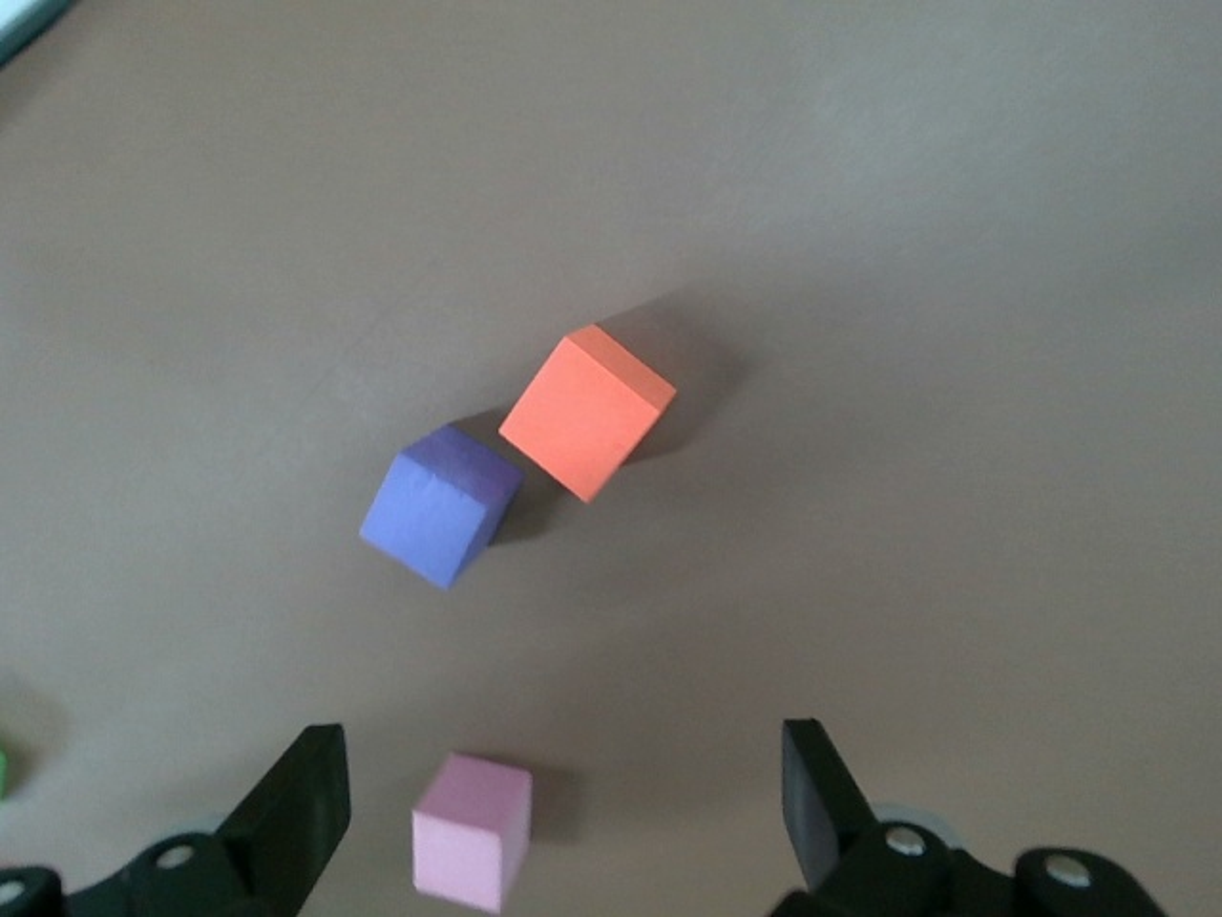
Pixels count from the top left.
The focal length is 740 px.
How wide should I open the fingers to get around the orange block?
2.4 inches

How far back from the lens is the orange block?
14.4 inches

